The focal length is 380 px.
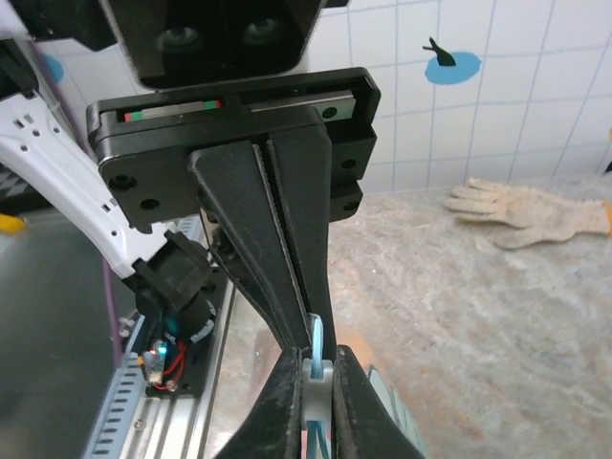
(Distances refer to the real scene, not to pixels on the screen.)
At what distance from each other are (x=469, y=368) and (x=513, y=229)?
9.94 inches

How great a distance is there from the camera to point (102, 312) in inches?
21.82

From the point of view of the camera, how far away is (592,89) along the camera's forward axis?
601 mm

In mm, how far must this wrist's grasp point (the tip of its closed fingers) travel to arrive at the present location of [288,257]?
33

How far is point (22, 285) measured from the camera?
2.025 ft

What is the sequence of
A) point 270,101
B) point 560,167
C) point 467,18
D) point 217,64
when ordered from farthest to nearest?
point 560,167 → point 467,18 → point 270,101 → point 217,64

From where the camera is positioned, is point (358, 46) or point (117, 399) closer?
point (117, 399)

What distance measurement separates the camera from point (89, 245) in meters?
0.68

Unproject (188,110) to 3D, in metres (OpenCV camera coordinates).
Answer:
(-0.039, -0.039, 0.120)

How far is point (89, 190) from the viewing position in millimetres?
371

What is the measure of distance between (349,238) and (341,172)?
44.6 cm

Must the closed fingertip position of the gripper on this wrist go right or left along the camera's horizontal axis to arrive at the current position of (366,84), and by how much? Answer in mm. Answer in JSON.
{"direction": "right", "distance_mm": 19}

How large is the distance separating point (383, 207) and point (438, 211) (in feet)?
0.30

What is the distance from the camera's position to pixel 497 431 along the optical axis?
37.2 centimetres

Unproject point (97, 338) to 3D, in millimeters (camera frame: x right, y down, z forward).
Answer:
(-298, 153, 520)

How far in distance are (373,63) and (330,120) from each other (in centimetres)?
49.4

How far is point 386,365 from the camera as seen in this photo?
0.44 meters

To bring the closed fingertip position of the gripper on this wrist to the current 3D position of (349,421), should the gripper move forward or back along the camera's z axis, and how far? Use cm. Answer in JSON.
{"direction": "back", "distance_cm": 3.5}

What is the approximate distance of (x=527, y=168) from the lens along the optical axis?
2.311 feet

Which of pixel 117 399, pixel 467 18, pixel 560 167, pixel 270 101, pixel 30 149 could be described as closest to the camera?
pixel 270 101

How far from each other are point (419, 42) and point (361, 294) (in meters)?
0.38

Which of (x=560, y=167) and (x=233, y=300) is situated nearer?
(x=233, y=300)

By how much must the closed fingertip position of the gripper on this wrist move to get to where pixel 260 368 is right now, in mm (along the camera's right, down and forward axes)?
(-62, 134, 360)

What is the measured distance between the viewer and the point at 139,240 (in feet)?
1.28

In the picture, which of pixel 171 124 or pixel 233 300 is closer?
pixel 171 124

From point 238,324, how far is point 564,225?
49.7 cm

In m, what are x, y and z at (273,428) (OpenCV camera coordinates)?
(-0.006, 0.031, 0.058)
